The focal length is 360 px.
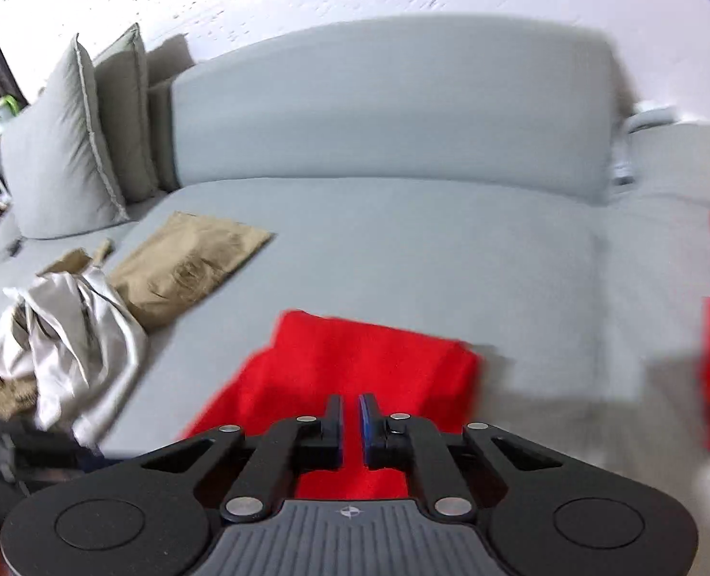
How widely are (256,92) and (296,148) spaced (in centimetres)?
14.1

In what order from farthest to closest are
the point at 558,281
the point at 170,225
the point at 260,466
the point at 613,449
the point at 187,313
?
1. the point at 170,225
2. the point at 187,313
3. the point at 558,281
4. the point at 613,449
5. the point at 260,466

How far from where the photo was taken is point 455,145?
1.500ft

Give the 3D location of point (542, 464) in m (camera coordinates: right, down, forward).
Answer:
(0.042, 0.039, 0.065)

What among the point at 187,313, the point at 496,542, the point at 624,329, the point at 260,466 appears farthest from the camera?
the point at 187,313

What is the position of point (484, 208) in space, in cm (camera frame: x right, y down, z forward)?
(15.9, -10.0, 41.4)

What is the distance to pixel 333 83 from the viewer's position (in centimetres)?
49.1

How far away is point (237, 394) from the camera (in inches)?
10.59

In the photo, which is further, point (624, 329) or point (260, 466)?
point (624, 329)

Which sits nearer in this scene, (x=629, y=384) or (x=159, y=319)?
(x=629, y=384)

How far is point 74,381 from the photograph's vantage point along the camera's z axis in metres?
0.27

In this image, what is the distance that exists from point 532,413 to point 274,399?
197 millimetres

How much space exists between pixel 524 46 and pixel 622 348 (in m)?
0.39

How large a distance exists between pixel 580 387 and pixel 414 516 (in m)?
0.26

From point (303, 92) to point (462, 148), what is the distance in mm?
272

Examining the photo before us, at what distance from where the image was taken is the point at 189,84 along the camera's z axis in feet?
2.04

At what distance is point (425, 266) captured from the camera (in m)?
0.36

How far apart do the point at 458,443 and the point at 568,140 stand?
0.46 m

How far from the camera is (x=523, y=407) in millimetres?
240

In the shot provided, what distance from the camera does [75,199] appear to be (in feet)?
2.03

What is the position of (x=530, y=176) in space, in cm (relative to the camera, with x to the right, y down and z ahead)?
(23.6, -15.5, 42.6)

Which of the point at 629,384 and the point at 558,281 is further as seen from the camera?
the point at 558,281

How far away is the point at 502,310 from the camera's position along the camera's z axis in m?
0.31
